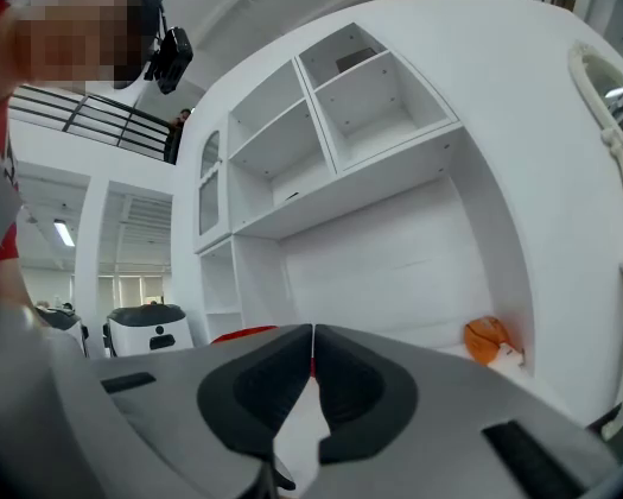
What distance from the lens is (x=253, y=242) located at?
0.629 metres

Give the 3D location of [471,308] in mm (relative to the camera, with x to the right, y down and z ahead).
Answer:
(430, 170, 378)

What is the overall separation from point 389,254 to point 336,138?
0.372 meters

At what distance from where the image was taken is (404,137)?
0.282 m

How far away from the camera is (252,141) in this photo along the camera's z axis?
1.825 ft

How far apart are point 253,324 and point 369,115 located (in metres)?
0.809

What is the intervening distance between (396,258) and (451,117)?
389 mm

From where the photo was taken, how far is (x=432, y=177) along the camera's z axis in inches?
16.54

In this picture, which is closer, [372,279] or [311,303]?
[372,279]

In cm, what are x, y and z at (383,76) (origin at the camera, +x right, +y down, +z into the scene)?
(20.8, -49.7, 36.0)

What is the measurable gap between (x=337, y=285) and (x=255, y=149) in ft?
1.902

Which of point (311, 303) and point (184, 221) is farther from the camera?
point (184, 221)

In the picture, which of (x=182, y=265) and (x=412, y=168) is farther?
(x=182, y=265)

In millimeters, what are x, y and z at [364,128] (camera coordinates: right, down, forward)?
(196, -442, 558)

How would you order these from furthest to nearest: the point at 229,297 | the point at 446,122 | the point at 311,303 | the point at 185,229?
1. the point at 185,229
2. the point at 229,297
3. the point at 311,303
4. the point at 446,122

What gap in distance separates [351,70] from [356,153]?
277 millimetres

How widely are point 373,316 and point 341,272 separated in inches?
6.98

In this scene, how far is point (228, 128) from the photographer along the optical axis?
0.635 meters

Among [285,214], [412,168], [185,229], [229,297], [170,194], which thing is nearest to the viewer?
[412,168]

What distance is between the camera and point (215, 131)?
699mm

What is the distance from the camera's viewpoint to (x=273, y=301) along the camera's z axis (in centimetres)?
63.7

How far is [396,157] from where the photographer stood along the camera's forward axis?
0.309 meters

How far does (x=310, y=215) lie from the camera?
0.547 metres
